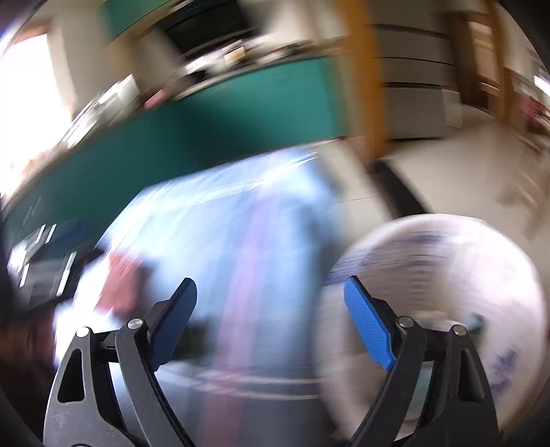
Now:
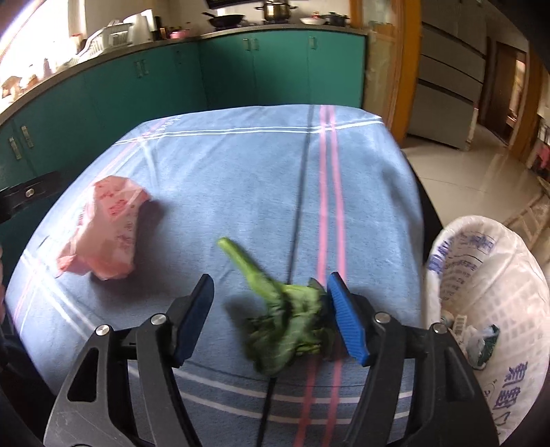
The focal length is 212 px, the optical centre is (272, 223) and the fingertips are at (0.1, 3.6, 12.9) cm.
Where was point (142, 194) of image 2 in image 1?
[136, 261]
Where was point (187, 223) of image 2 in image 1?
[165, 275]
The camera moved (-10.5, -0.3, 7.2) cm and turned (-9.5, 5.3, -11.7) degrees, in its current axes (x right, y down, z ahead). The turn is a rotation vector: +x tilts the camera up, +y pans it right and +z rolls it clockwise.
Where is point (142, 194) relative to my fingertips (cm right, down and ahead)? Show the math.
In image 1: (136, 261)
Lens distortion: too large to triangulate
Depth by eye ~ 18.0 cm
Right of the camera ~ -12.9 cm
Down from the camera ~ -2.8 cm
Offset = (right, down, depth) - fingertips = (-12.9, -2.8, 18.0) - (0.1, 3.6, 12.9) = (-13.0, -6.4, 5.1) cm
Between the fingers? no
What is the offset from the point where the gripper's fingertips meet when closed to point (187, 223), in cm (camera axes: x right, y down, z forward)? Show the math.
In image 1: (165, 275)
Lens distortion: too large to triangulate
Depth by eye ~ 17.4 cm
Right of the camera ~ -7.4 cm
Down from the camera ~ 0.0 cm
Offset = (right, down, depth) - fingertips = (-7.4, 0.0, 17.4) - (0.1, 3.6, 12.9) = (-7.5, -3.6, 4.5) cm
Between the fingers? no
